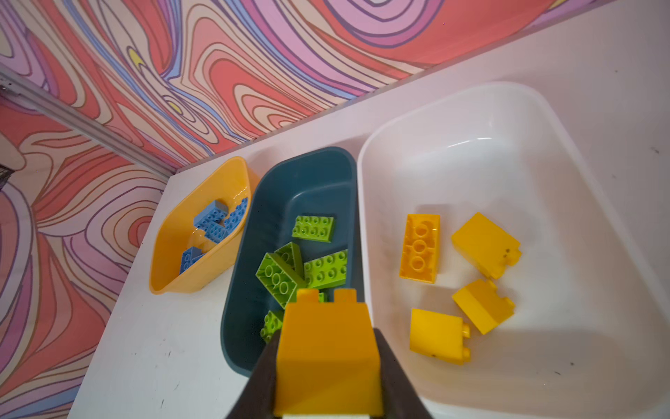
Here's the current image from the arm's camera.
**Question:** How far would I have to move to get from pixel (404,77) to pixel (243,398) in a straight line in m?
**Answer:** 0.452

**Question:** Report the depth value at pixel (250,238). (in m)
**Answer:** 0.323

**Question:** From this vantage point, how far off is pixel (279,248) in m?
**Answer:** 0.355

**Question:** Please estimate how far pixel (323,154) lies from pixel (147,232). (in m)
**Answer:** 0.611

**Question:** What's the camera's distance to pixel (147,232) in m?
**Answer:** 0.655

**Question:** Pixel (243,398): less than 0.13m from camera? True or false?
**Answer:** true

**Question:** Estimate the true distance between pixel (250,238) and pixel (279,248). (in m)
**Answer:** 0.050

